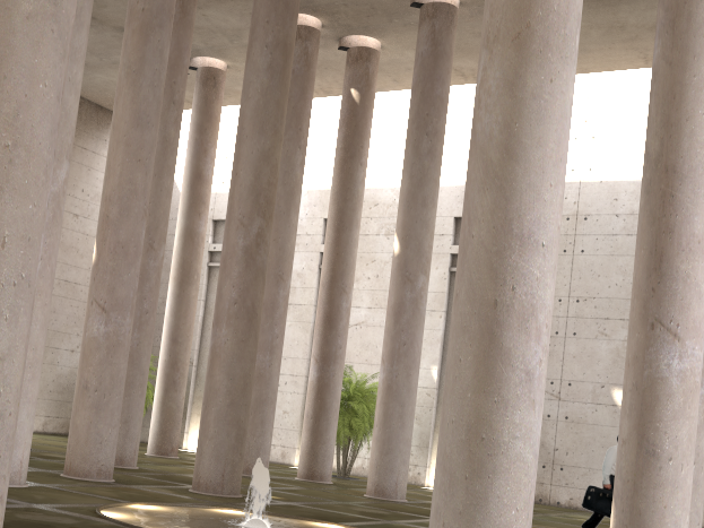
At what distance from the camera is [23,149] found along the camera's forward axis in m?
7.56

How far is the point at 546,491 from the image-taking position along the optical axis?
25202 mm

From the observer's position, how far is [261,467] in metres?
12.1

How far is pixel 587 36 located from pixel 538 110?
1576 centimetres

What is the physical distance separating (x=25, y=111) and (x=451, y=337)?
3806 mm

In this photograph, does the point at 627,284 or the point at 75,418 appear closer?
the point at 75,418

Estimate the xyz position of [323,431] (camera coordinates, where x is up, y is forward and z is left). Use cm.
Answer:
(-383, 2280, 64)

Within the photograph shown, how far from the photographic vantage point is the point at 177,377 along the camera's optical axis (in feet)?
83.2

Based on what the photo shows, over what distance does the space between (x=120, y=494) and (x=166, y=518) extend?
7.86ft

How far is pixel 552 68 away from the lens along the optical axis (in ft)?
27.2

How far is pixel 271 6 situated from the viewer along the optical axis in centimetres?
1704

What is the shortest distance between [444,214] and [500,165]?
19950 millimetres

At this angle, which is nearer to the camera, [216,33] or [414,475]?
[216,33]

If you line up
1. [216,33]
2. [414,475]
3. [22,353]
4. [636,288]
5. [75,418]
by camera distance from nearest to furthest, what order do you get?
[22,353]
[636,288]
[75,418]
[216,33]
[414,475]

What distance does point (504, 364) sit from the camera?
7.88 meters

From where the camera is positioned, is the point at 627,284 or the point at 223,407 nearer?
the point at 223,407

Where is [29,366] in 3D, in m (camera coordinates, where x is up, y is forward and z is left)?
(-1.40, 13.33, 4.40)

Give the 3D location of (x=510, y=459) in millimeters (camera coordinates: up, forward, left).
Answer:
(-1510, 7785, -1216)

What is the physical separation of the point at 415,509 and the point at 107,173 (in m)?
8.16

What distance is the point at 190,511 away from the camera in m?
12.9

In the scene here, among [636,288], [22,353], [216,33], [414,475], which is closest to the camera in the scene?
[22,353]

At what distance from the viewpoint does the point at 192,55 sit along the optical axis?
2656cm

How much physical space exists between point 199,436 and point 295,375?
1328 centimetres
